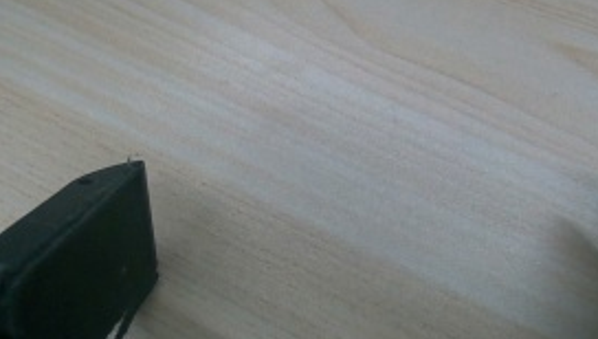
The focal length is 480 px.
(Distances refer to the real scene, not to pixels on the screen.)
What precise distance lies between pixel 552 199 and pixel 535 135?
0.052ft

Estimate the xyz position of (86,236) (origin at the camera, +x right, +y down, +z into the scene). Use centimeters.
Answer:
(-2.8, 0.9, 6.5)

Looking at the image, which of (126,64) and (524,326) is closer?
(524,326)

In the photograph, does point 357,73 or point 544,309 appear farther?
point 357,73

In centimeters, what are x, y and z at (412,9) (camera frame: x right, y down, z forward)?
(3.1, -4.3, 12.6)

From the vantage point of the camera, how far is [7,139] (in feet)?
0.39

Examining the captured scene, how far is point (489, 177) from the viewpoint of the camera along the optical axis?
0.10 metres

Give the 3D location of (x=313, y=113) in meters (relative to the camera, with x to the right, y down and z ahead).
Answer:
(0.004, -0.014, 0.115)

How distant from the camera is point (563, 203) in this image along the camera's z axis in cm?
10.1

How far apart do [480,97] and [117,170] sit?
8.3 cm

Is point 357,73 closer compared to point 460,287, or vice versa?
point 460,287

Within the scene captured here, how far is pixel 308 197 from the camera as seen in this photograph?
0.349 ft

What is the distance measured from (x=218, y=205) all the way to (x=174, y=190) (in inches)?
0.43

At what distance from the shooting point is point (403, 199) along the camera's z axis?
104 mm

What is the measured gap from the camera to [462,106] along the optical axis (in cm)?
11.3

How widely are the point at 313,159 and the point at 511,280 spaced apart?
4.9 cm

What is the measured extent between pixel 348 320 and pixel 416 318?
0.01 m

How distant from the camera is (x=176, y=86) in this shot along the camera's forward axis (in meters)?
0.12

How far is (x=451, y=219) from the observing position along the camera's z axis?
0.10m

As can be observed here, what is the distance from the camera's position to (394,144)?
0.11 meters

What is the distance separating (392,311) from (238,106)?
5.9 cm
